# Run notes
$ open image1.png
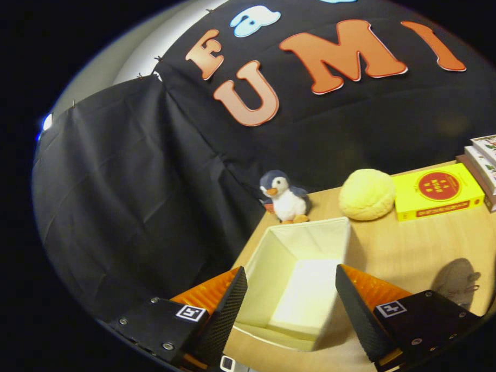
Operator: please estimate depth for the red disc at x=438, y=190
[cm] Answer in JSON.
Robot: {"answer_cm": 25.1}
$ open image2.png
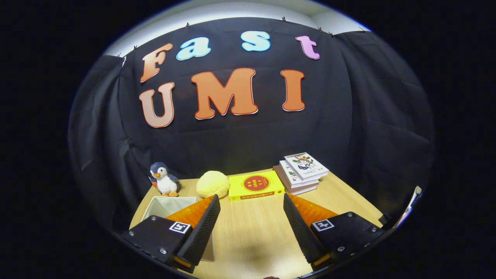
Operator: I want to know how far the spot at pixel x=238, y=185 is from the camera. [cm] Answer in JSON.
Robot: {"answer_cm": 58.4}
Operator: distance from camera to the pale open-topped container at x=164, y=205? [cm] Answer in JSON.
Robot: {"answer_cm": 34.2}
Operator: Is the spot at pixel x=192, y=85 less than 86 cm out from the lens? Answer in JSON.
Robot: {"answer": true}
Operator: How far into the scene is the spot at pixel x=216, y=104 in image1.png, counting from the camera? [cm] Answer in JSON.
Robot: {"answer_cm": 81.1}
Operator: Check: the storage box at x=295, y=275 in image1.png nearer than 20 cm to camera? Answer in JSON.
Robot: {"answer": false}
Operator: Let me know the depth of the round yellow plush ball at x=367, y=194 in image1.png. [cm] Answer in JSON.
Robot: {"answer_cm": 35.3}
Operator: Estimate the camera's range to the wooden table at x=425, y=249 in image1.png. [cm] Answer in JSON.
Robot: {"answer_cm": 20.4}
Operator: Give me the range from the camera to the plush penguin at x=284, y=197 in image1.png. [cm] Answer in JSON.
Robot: {"answer_cm": 59.1}
